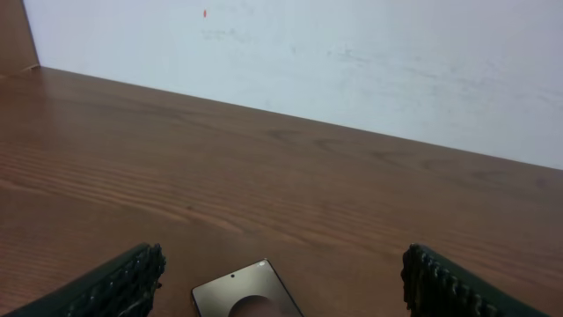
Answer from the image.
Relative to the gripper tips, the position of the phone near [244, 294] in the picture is lower.
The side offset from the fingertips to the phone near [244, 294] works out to 3.3 centimetres left.
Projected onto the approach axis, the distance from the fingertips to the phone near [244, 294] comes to 9.8 centimetres.
